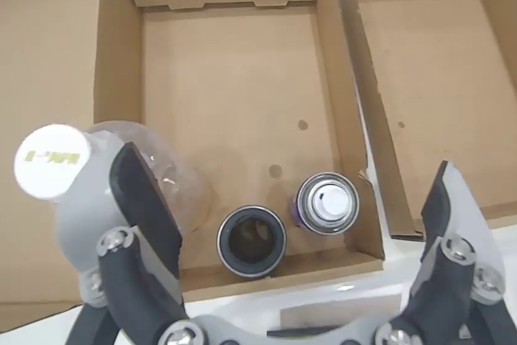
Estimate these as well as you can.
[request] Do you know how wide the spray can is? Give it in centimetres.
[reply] 4.4
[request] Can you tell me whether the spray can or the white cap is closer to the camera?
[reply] white cap
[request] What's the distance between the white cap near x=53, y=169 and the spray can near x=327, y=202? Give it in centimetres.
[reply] 13.9
